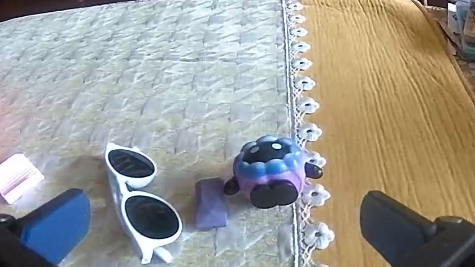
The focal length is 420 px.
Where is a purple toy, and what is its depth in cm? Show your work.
Position in the image: (271, 170)
Edge pixels: (242, 148), (293, 202)
Size in the image = √((293 − 242)² + (202 − 148)²) = 74 px
Real size ≈ 5.0 cm
Depth = focal length × real size ÷ size in the image = 420 × 5.0 ÷ 74 = 28.4 cm
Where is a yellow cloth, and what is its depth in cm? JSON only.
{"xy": [402, 122], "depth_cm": 34.4}
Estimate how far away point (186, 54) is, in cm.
46.9
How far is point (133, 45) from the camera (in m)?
0.499
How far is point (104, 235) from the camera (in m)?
0.282
